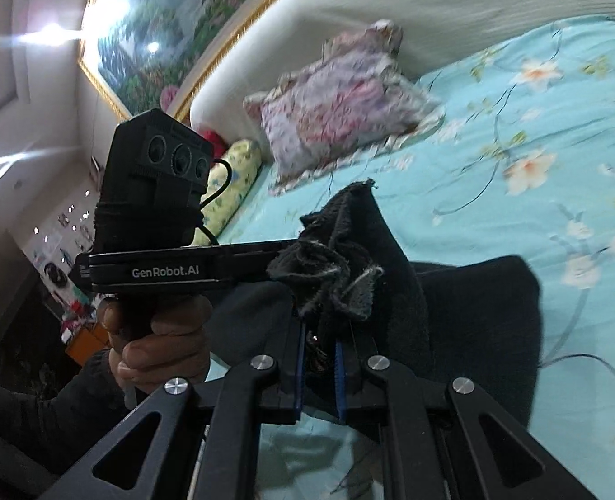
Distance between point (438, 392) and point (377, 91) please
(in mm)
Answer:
510
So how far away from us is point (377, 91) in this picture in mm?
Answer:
443
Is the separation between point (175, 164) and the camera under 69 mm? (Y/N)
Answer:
N
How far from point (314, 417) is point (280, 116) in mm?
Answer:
615
